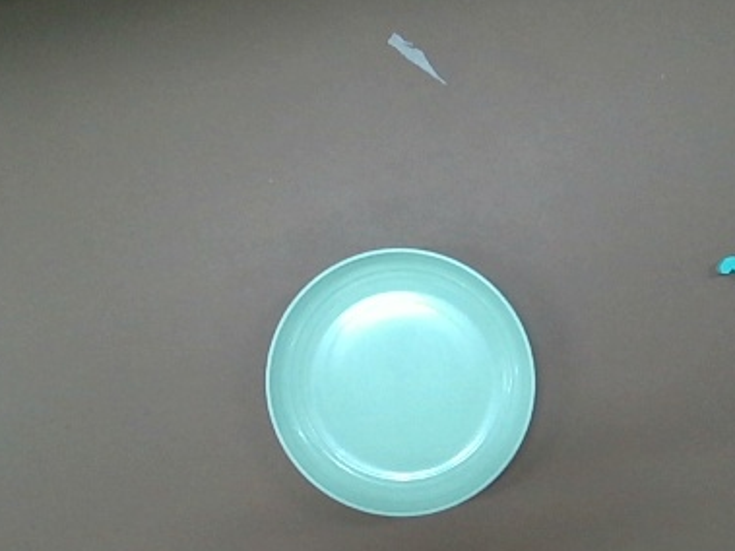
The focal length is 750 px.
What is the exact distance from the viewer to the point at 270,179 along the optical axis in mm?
590

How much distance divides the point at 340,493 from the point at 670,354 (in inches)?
10.62

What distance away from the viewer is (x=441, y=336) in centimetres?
56.0

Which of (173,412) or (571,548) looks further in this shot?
(173,412)

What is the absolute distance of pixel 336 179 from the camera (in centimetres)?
58.5

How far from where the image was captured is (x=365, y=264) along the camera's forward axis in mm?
557

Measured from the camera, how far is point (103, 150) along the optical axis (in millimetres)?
604

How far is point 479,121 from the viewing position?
57.6 centimetres

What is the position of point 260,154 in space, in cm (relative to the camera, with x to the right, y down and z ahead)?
(-8.0, -9.0, 59.2)

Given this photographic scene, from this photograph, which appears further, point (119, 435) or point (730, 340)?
point (119, 435)

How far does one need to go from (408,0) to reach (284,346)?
275mm

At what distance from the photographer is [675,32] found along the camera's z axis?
56.5 centimetres

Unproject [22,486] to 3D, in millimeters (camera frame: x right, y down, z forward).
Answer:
(-274, 168, 596)

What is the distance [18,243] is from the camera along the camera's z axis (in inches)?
23.92

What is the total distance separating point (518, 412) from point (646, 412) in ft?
0.334

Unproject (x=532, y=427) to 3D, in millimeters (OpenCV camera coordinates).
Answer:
(126, 116, 558)

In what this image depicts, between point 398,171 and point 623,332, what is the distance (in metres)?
0.209

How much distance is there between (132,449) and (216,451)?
0.218 feet

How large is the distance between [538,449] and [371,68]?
314mm

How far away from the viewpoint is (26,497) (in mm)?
596
